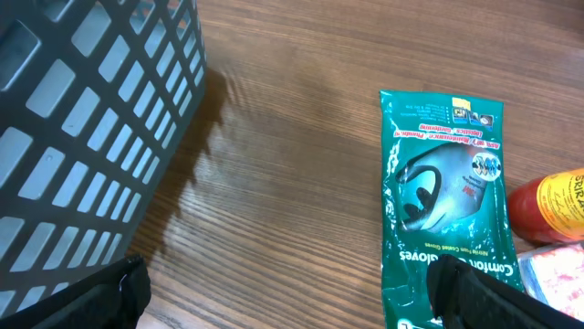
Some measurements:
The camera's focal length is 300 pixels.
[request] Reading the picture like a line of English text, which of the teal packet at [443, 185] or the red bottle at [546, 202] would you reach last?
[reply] the red bottle
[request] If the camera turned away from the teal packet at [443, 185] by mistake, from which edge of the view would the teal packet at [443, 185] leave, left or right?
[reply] right
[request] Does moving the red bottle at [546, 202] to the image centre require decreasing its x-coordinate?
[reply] yes
